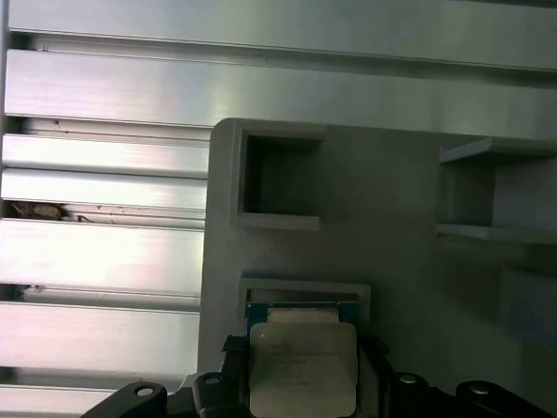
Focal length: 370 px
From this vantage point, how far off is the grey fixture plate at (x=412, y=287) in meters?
about 0.174 meters
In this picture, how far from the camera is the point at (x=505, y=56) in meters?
about 0.179 meters
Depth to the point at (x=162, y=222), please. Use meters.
about 0.178 meters
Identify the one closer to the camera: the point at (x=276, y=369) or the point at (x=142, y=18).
the point at (x=276, y=369)
